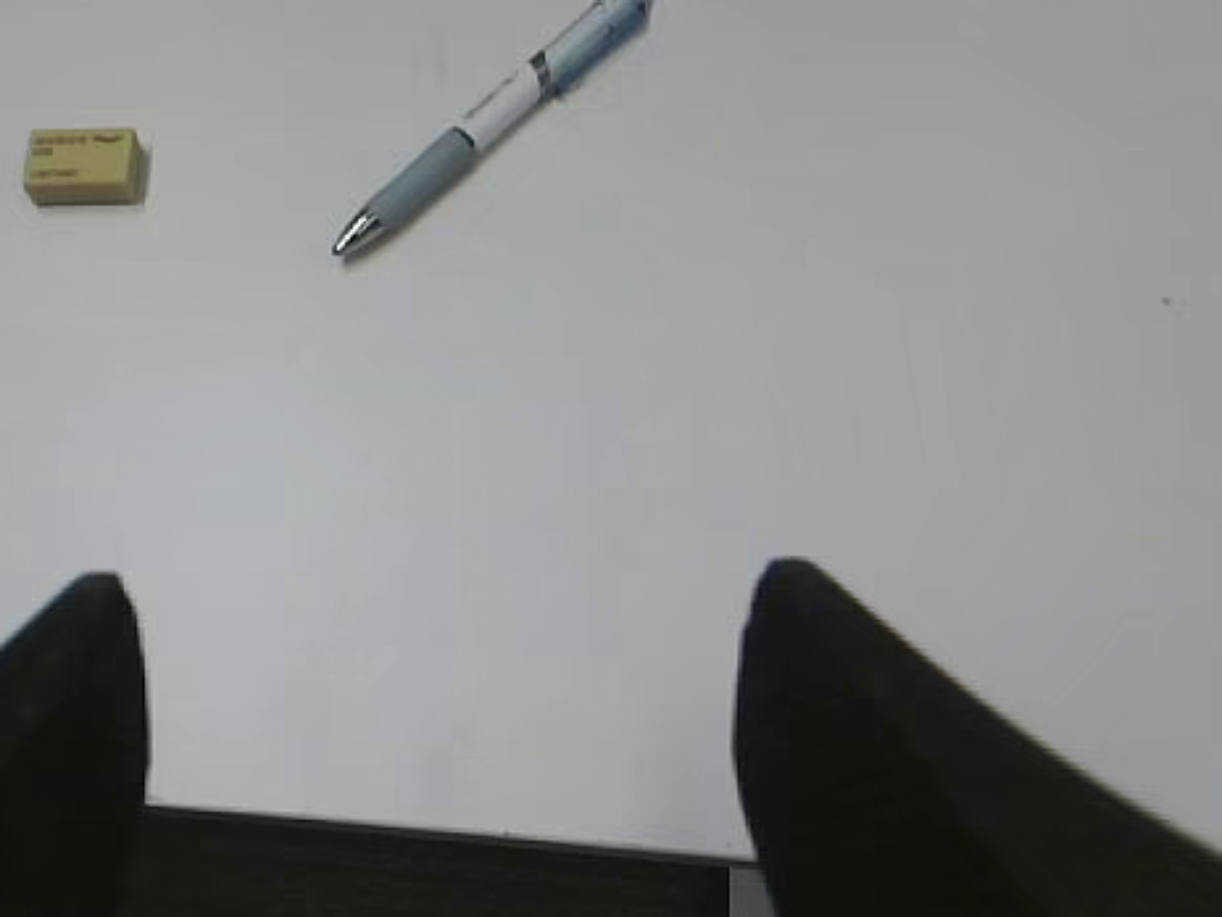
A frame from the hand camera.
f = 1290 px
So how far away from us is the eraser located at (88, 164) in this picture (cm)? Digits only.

38.6

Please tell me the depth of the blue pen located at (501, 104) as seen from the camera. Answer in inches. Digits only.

15.3

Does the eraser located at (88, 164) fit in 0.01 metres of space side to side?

no

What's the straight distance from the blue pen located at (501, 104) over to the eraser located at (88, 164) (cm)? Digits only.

12.5

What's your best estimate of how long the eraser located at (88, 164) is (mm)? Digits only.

36

